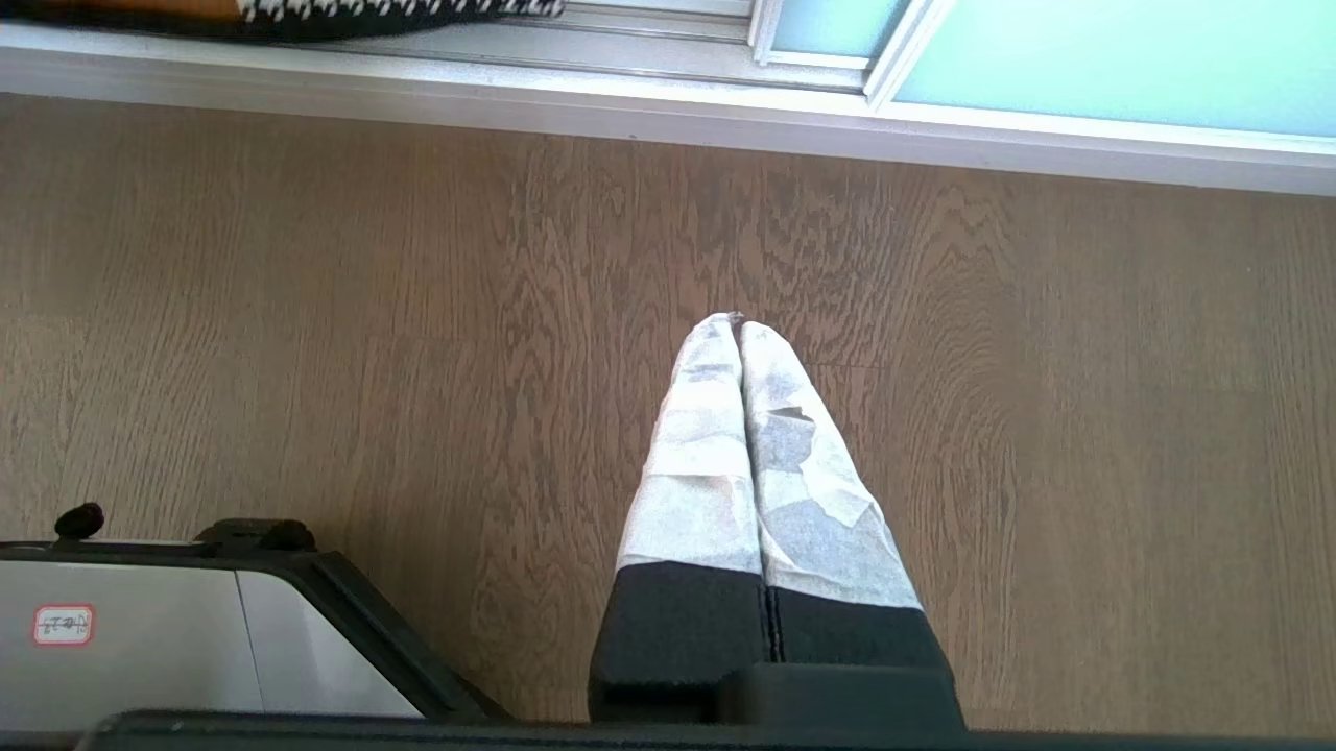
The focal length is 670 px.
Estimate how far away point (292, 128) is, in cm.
65.8
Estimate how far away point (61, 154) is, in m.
0.65
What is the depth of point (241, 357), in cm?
63.6
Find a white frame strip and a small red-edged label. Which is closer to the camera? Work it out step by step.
White frame strip: at (906, 34), depth ~ 51.4 cm
Small red-edged label: at (63, 619), depth ~ 37.7 cm
Depths: 37.7 < 51.4
Answer: small red-edged label
